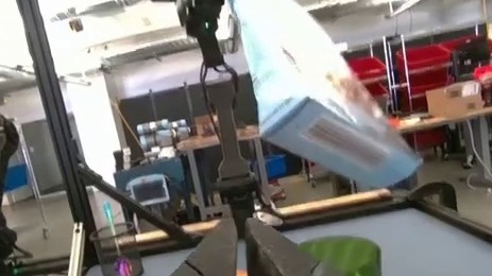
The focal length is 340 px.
Could you estimate how far the barcode at (329, 133) is from the fingertips of the gripper?
Answer: 242mm
